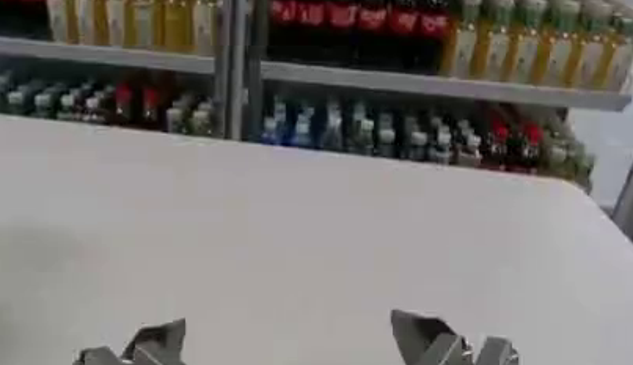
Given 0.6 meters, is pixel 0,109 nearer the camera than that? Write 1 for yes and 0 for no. 0
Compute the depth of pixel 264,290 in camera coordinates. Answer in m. About 0.369 meters.
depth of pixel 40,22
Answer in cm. I'd estimate 129.4 centimeters.
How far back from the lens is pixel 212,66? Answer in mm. Estimated at 1277 millimeters.
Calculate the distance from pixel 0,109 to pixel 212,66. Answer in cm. Just about 61.3 centimeters.
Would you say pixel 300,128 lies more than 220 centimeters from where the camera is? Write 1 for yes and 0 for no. 0
